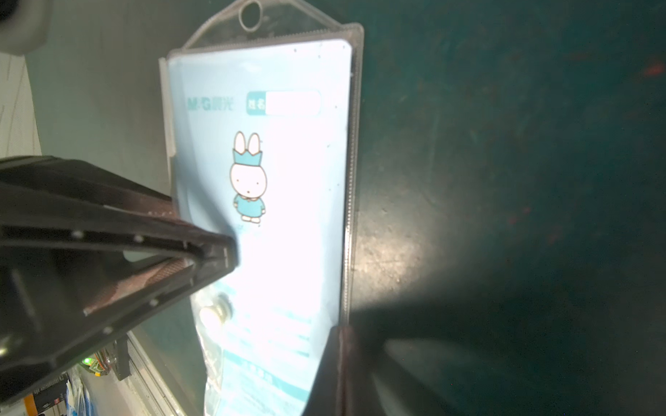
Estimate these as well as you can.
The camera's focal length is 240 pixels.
Q: What distance is pixel column 92, row 402 from the camera at? Round it. Reply in plain English.
A: The distance from the camera to pixel column 92, row 402 is 49 cm.
Q: Say which is more distant from the camera: pixel column 577, row 354 or pixel column 225, row 368. Reply in plain English.
A: Ranking pixel column 577, row 354 and pixel column 225, row 368 by depth, the farther comes out as pixel column 225, row 368.
Q: Pixel column 320, row 247 or pixel column 79, row 392, farther from camera? Reply in plain English.
A: As for pixel column 320, row 247 and pixel column 79, row 392, the farther away is pixel column 79, row 392.
Q: Distance of pixel column 319, row 82 from camera < 6 cm? Return a boolean.
A: False
Q: Pixel column 320, row 247 from pixel column 577, row 354, distance? Round it. Reply in plain English.
A: A string stretched from pixel column 320, row 247 to pixel column 577, row 354 would measure 8 cm.
